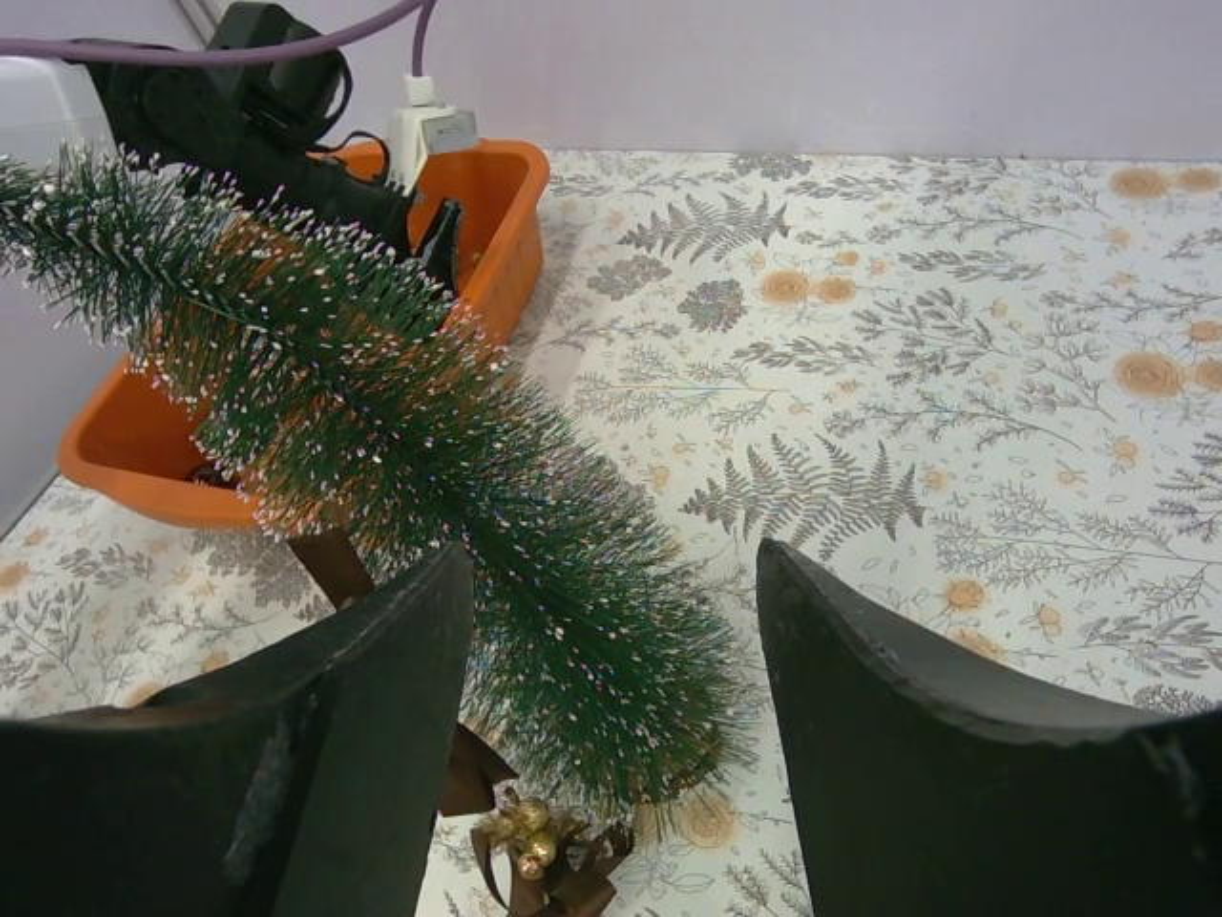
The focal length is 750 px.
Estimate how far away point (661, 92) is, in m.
0.709
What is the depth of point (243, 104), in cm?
43.8
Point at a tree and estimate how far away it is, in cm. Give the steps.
Pixel: (440, 469)
Edges: (299, 530), (483, 338)
Span in pixels = sqrt((483 - 299)^2 + (530 - 338)^2) = 266 px
Physical span: about 8.1 cm
Distance from the camera = focal length * physical span / span in pixels = 750 * 8.1 / 266 = 22.8 cm
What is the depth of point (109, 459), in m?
0.573
